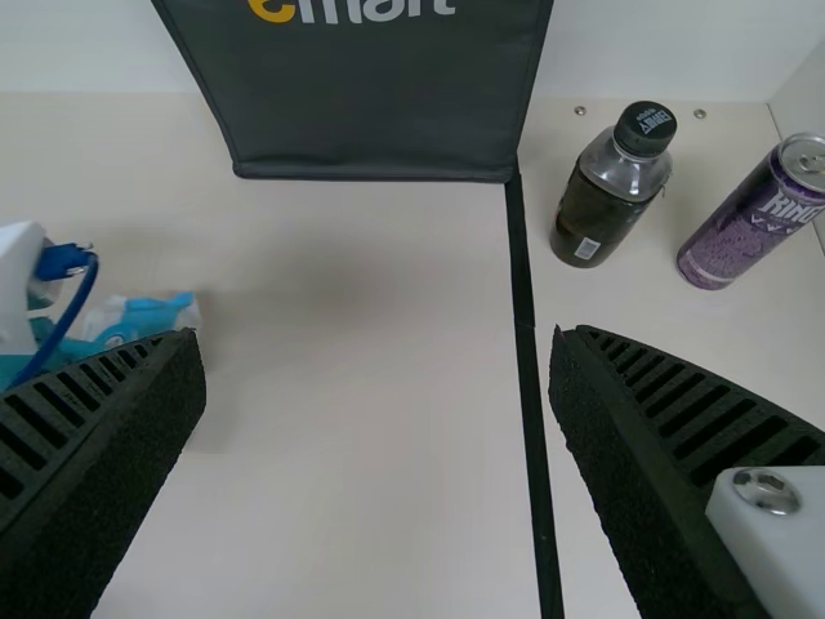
Working up from the photo's lower edge, would the bottle near (620,173) be met later than the black strip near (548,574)?
[A] no
[B] yes
Answer: [B] yes
To move the black strip away from the middle of the image, do I slide it left or right?
[A] right
[B] left
Answer: [A] right
